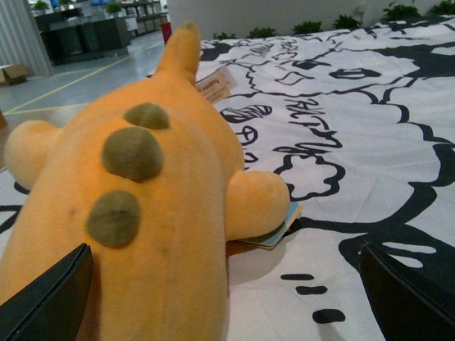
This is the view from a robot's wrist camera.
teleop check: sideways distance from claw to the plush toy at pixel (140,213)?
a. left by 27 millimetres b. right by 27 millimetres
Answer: a
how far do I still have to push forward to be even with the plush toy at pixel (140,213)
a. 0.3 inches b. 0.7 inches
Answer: b
